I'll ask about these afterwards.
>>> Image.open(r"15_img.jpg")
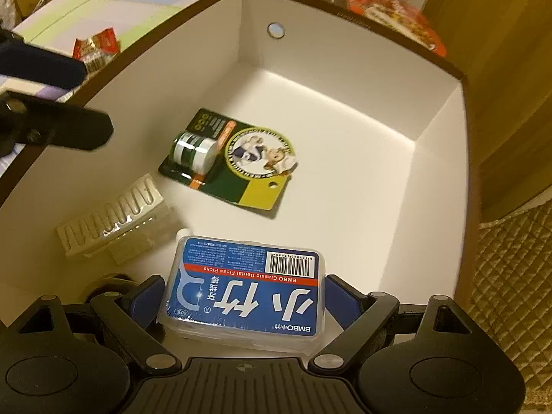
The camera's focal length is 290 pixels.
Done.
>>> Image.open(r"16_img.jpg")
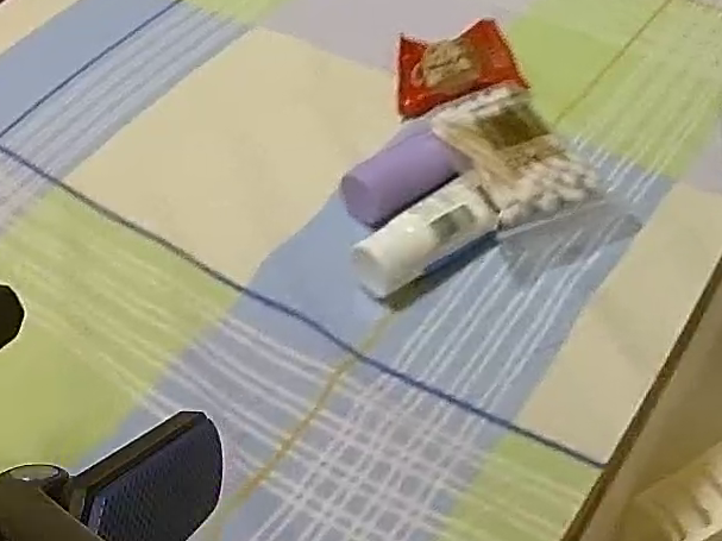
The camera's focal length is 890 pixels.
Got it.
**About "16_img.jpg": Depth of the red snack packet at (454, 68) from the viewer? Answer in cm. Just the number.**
49.1

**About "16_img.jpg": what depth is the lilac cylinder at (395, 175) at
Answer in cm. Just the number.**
43.1

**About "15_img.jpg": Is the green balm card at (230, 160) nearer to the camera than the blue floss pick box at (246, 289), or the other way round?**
blue floss pick box

